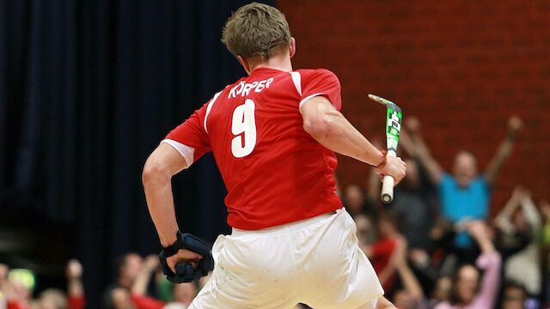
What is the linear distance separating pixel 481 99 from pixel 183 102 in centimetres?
347

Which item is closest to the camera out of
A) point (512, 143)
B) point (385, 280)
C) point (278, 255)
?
point (278, 255)

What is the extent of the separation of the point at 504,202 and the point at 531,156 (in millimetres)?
609

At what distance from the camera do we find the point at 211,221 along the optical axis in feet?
77.6

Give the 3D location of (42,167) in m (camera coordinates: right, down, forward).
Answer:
(-2.63, 0.15, 23.02)

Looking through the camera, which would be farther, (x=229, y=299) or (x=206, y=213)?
(x=206, y=213)

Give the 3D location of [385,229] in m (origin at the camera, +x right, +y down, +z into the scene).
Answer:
(1.04, 0.71, 19.19)

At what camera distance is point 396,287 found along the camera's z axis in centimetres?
1853

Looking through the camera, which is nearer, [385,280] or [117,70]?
[385,280]

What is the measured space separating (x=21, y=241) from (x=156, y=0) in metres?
3.23

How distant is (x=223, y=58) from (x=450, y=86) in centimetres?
267

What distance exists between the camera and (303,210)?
26.9 feet

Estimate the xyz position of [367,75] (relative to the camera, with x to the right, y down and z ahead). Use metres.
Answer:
(1.10, -0.93, 24.19)

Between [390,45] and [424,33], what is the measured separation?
433 millimetres

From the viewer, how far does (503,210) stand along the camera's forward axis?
2289cm

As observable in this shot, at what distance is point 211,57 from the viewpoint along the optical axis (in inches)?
936

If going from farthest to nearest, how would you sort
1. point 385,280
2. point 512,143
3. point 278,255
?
point 512,143, point 385,280, point 278,255

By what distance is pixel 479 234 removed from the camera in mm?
18016

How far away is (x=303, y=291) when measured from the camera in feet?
26.9

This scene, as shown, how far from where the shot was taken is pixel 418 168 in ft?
66.4

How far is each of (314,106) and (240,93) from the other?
0.66 meters

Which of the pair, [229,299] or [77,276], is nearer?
[229,299]

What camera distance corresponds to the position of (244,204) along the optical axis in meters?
8.32
